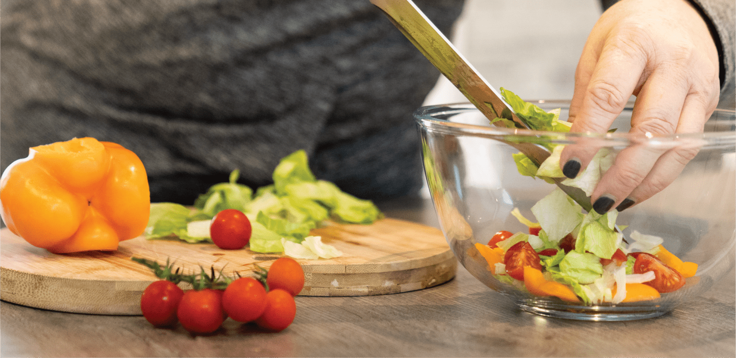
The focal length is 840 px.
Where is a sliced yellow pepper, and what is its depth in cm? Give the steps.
Position in the image: (547, 286)
Opposite edges: (524, 275), (579, 300)
Size in pixels = √((579 - 524)² + (300 - 275)²) = 60 px
Actual size ≈ 3.6 cm
Distance = focal length × actual size / size in pixels = 840 × 3.6 / 60 = 50.4 cm
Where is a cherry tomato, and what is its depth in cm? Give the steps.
Position in the image: (660, 272)
Opposite edges: (629, 253), (680, 287)
Size in pixels = √((680 - 629)² + (287 - 253)²) = 61 px
Actual size ≈ 3.6 cm
Distance = focal length × actual size / size in pixels = 840 × 3.6 / 61 = 49.6 cm
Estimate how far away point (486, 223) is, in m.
0.514
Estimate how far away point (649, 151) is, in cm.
45.7
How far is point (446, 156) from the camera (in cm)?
51.4
